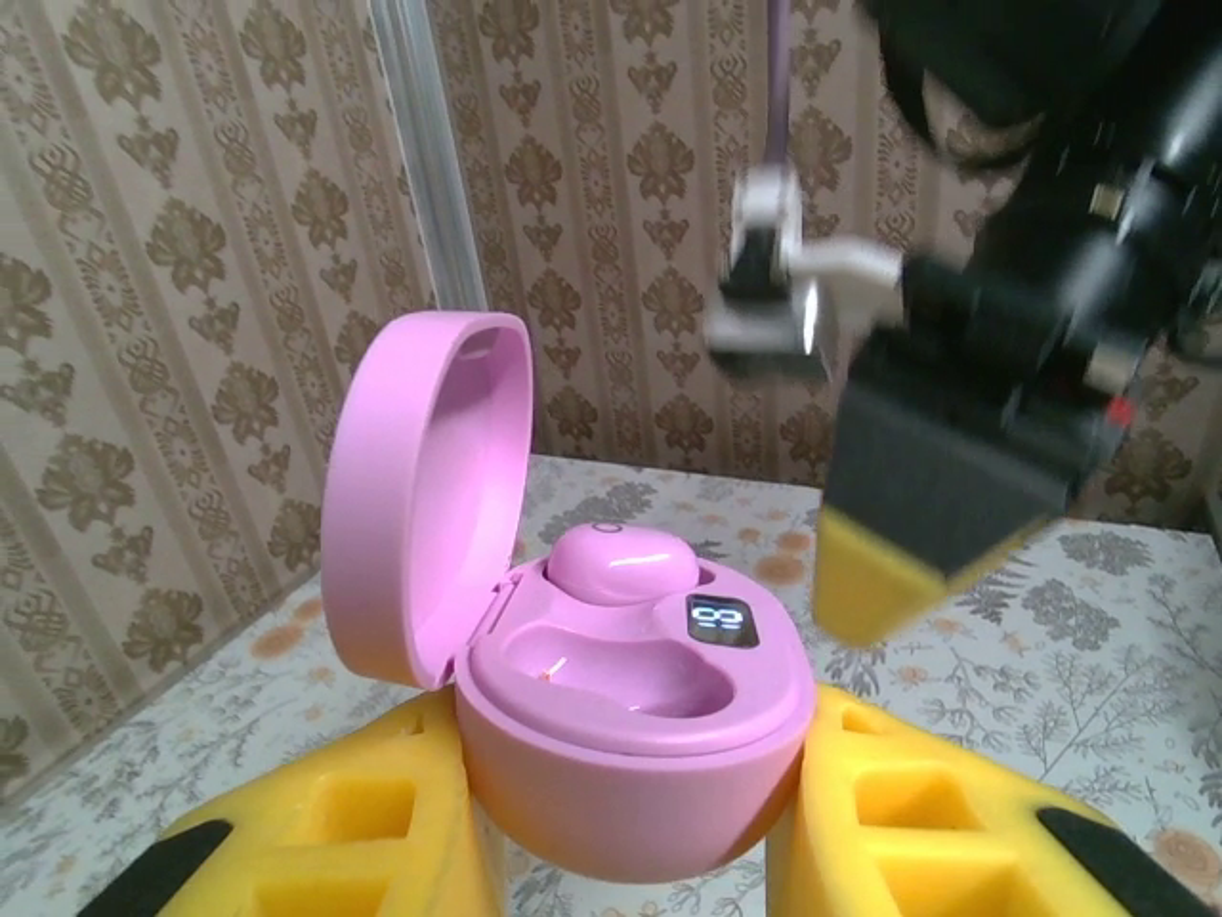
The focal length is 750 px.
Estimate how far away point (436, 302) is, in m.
0.848
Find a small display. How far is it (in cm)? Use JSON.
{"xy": [722, 621], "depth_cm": 9.1}
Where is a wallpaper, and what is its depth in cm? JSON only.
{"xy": [210, 247], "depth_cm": 59.9}
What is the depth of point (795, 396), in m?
0.743
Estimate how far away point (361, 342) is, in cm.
75.4
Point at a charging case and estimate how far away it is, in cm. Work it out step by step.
Pixel: (634, 717)
Endpoints: (345, 398), (755, 842)
Size in pixels = √((755 − 345)² + (842 − 398)²) = 604 px
Physical size ≈ 5.6 cm
Depth = focal length × physical size ÷ size in pixels = 750 × 5.6 ÷ 604 = 7.0 cm
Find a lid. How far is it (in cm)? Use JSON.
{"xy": [401, 438], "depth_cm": 6.2}
